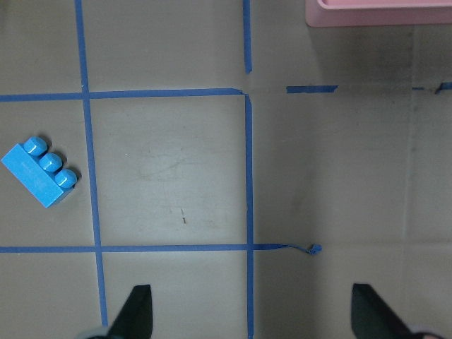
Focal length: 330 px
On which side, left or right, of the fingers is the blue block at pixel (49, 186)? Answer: Left.
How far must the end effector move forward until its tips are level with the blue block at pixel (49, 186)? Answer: 31.5 cm.
